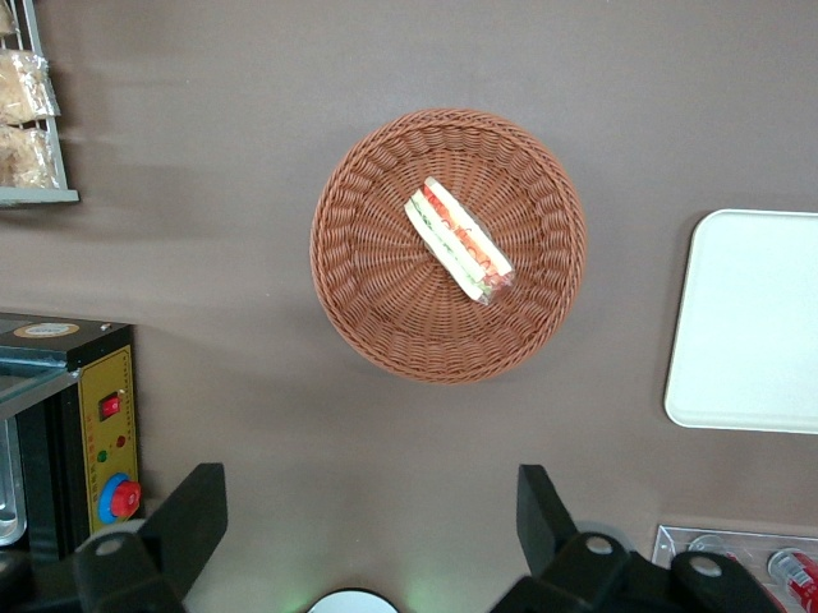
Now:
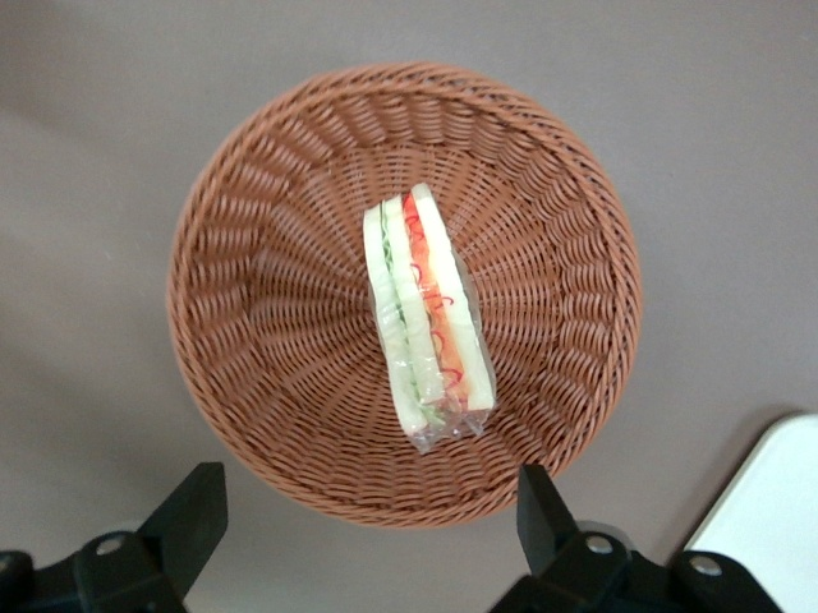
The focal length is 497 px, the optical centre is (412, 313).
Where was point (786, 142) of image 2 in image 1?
[625, 61]
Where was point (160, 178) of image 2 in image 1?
[281, 237]
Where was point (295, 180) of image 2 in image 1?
[358, 206]
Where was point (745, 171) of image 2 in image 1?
[610, 88]
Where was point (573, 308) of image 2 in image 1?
[542, 209]
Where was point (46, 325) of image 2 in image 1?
[249, 349]
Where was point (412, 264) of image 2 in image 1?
[442, 221]
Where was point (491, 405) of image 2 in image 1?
[510, 270]
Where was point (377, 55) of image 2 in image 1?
[373, 117]
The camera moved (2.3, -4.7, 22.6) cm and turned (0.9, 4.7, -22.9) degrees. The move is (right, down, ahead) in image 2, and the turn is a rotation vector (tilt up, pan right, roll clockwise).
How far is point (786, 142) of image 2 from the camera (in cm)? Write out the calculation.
Match in image 1: (625, 61)
Lens distortion: small
Without the rotation = (625, 61) rotated by (-0.9, -4.7, 22.9) degrees = (653, 170)
Parallax in x = 653 − 786 = -133 px
Pixels from centre = 653 − 412 = 241 px
Depth = (focal length × move right − pixels from centre × move ahead) ÷ parallax = (497 × 2.3 − 241 × 22.6) ÷ (-133) = (1143.1 − 5446.6) ÷ (-133) = -4303.5 ÷ (-133) = 32.4 cm
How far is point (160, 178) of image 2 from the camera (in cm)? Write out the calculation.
Match in image 1: (281, 237)
Lens distortion: small
Without the rotation = (281, 237) rotated by (-0.9, -4.7, 22.9) degrees = (278, 189)
Parallax in x = 278 − 160 = 118 px
Pixels from centre = 278 − 412 = -134 px
Depth = (focal length × move right − pixels from centre × move ahead) ÷ parallax = (497 × 2.3 − (-134) × 22.6) ÷ 118 = (1143.1 − (-3028.4)) ÷ 118 = 4171.5 ÷ 118 = 35.4 cm
